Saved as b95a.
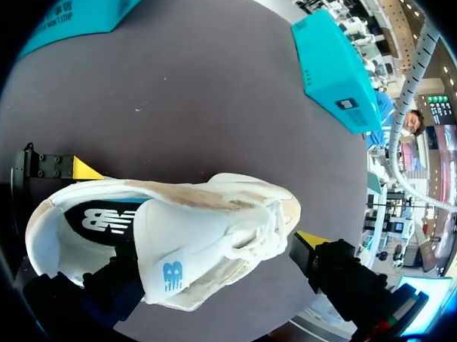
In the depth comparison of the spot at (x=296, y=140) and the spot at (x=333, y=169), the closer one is the spot at (x=296, y=140).
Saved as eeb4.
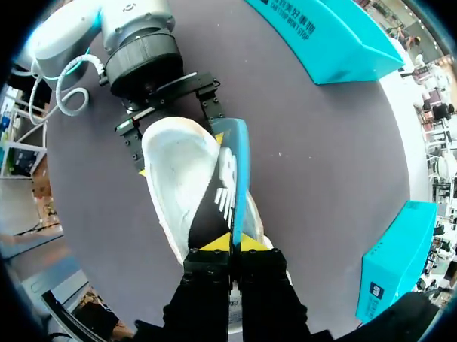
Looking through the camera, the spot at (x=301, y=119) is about 24 cm away.
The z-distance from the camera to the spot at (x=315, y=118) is 24 cm.
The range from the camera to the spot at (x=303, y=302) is 23 cm.
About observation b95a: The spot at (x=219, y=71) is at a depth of 21 cm.
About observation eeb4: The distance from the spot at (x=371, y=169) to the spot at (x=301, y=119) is 21 cm.
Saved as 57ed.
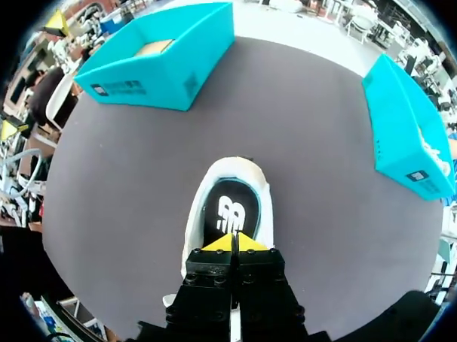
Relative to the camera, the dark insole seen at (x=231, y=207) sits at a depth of 15 cm.
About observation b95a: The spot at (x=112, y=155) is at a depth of 14 cm.
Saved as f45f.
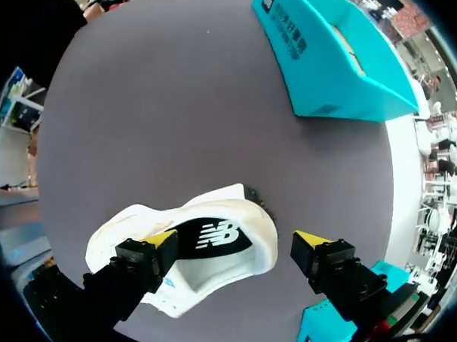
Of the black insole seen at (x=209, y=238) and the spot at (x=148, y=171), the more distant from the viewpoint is the spot at (x=148, y=171).
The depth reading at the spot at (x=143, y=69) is 21 cm.
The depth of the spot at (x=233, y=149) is 22 cm.
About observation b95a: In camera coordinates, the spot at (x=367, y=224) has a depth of 201 cm.
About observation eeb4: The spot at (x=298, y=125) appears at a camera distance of 23 cm.
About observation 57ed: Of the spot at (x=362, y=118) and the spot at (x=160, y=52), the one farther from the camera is the spot at (x=362, y=118).
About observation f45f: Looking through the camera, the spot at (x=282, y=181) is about 23 cm away.
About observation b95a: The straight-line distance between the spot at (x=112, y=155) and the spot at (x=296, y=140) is 30 cm.
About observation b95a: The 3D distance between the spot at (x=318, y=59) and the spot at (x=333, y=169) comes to 29 cm.
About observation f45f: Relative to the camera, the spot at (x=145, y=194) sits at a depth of 21 cm.
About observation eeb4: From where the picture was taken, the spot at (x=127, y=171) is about 22 cm away.
